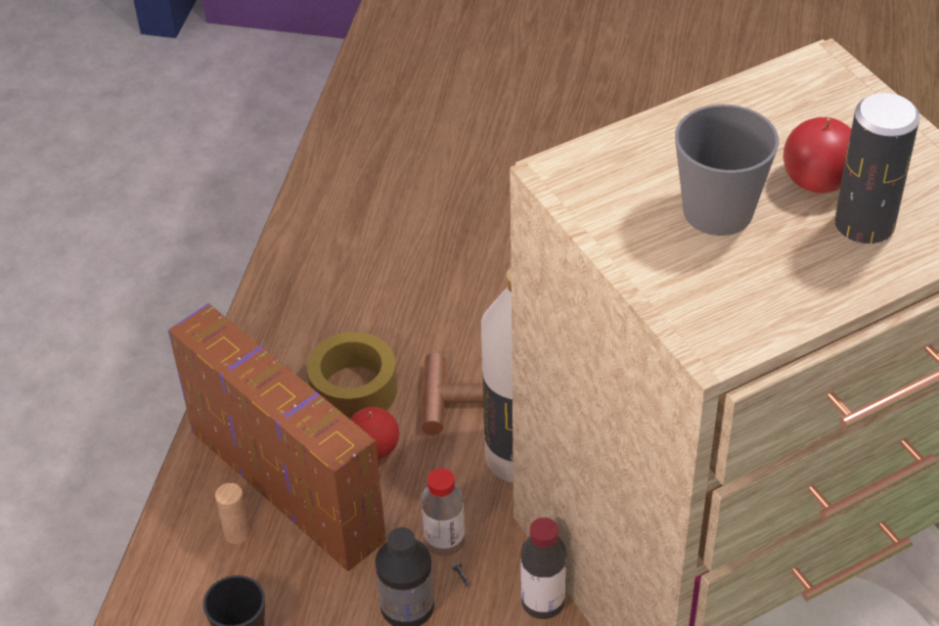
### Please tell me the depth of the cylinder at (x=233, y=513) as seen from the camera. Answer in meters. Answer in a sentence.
The depth at the cylinder at (x=233, y=513) is 1.88 metres.

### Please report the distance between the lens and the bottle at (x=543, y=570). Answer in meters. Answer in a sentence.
The bottle at (x=543, y=570) is at a depth of 1.78 metres.

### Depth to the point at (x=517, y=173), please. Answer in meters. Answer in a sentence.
Along the camera's viewing axis, the point at (x=517, y=173) is 1.53 metres out.

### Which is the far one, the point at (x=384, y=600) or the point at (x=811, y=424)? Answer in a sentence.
Of the point at (x=384, y=600) and the point at (x=811, y=424), the one with the larger depth is the point at (x=384, y=600).

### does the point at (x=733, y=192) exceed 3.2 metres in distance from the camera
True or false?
False.

